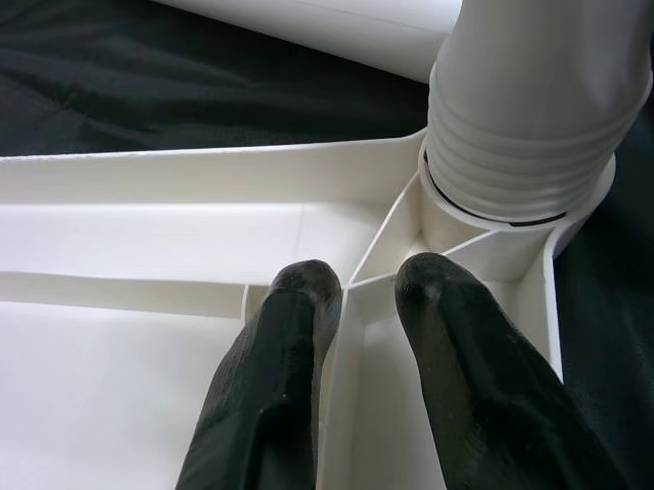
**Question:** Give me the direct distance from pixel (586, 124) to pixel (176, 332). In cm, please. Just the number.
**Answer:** 15.1

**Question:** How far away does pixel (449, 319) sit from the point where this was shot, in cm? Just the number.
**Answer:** 7.0

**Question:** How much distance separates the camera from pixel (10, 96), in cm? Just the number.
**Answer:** 28.8

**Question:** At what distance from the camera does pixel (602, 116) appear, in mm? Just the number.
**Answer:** 85

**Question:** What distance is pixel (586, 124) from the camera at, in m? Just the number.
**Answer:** 0.086

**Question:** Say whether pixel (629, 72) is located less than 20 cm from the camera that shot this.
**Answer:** Yes

